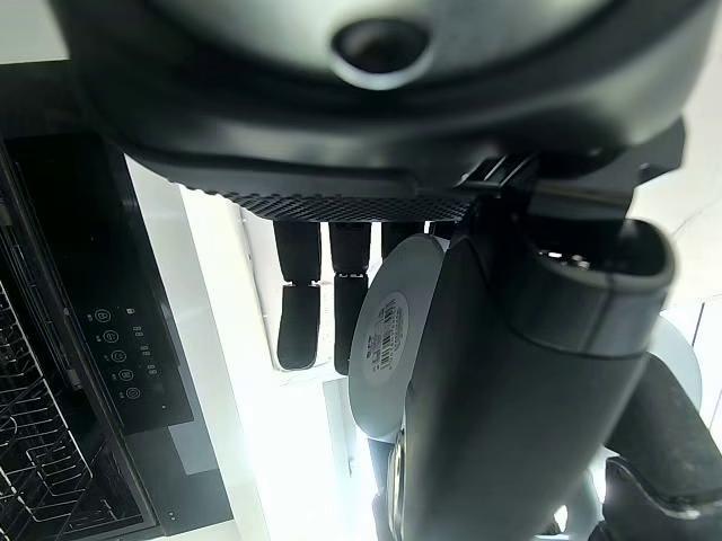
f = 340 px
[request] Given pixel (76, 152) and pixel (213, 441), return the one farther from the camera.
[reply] Pixel (213, 441), I'd say.
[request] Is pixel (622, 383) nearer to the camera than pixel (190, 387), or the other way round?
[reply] Closer: pixel (622, 383)
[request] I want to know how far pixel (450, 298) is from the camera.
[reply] 6.9 cm or so.
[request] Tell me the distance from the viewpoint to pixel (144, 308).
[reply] About 38.4 cm.
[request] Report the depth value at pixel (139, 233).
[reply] Roughly 35.8 cm from the viewpoint.
